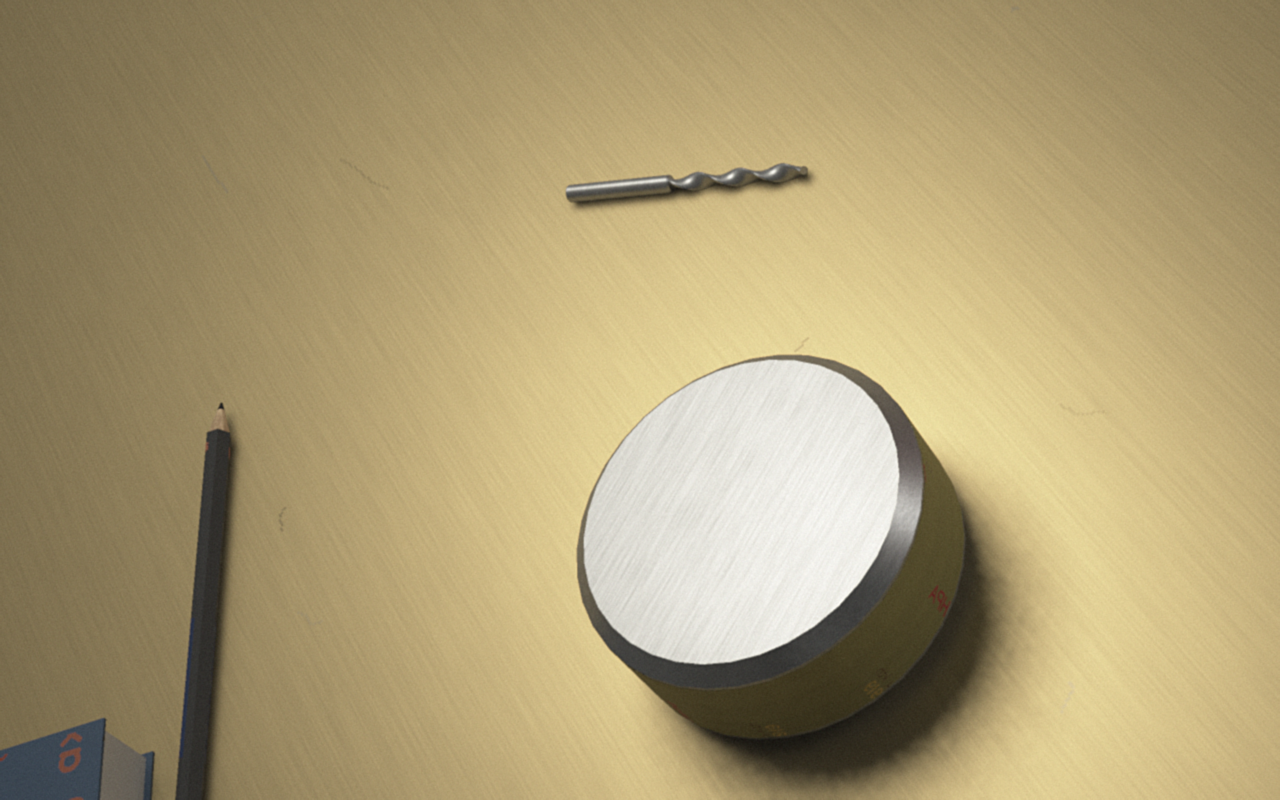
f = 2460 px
For this image, determine the depth of the can located at (771, 547). Answer in a sentence.

From where the picture was taken, the can located at (771, 547) is about 21.2 inches away.

Less than 50 inches from the camera: is that where the spot at pixel (654, 340) is? Yes or no?

yes

From the spot at pixel (781, 690), how far is the can located at (771, 547)? Answer in a sentence.

A straight line from the spot at pixel (781, 690) to the can located at (771, 547) would be 1.2 inches long.

What's the distance from my viewpoint to the spot at pixel (813, 723)? Answer in a sentence.

The scene depth at the spot at pixel (813, 723) is 21.4 inches.

How far back from the lens is the spot at pixel (25, 771)? Answer in a sentence.

The spot at pixel (25, 771) lies at roughly 24.5 inches from the camera.

Looking at this photo, would you say the spot at pixel (519, 25) is nearer to the camera than the spot at pixel (1199, 474)? Yes or no?

no

The spot at pixel (772, 405) — depth? Answer in a sentence.

Seen from the camera, the spot at pixel (772, 405) lies at a depth of 22.0 inches.

